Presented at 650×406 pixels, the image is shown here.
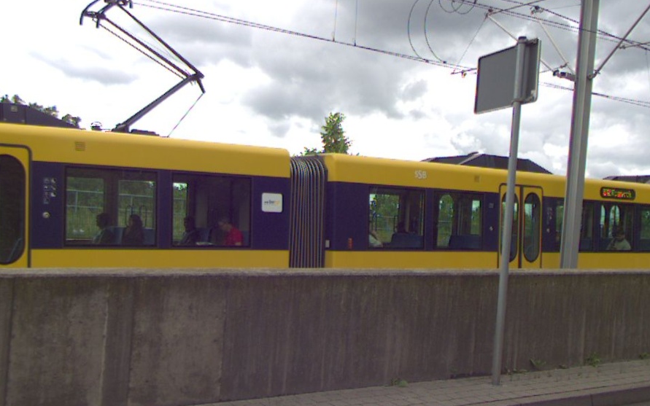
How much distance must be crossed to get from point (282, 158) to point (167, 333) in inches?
279

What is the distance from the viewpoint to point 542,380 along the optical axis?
24.1ft

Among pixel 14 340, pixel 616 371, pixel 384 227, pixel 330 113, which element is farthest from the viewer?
pixel 330 113

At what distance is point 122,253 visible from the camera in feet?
35.1

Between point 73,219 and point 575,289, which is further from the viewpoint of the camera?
point 73,219

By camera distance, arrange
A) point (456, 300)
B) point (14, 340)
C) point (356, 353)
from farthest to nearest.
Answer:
1. point (456, 300)
2. point (356, 353)
3. point (14, 340)

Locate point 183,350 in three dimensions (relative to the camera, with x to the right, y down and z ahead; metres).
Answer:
(-1.14, 1.14, 5.65)

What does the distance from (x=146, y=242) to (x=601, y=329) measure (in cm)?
645

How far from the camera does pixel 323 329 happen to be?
6.44m

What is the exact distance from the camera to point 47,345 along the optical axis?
502 centimetres

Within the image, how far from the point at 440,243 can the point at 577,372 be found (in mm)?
7001

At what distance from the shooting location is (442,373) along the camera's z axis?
7197 mm

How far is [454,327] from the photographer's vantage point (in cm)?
737

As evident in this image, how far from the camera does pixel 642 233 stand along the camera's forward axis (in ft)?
62.9

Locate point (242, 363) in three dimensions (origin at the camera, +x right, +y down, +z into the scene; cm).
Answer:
(-70, 130, 595)

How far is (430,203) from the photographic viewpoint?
58.7 ft

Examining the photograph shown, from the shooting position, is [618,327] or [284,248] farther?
[284,248]

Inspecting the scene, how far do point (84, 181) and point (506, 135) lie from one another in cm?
618

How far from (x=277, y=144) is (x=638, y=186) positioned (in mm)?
10988

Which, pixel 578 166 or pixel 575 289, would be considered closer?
pixel 575 289

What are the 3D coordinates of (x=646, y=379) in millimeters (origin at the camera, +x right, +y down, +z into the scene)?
(3359, 1790, 7757)

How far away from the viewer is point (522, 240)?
19950mm

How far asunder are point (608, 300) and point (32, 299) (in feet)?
22.1
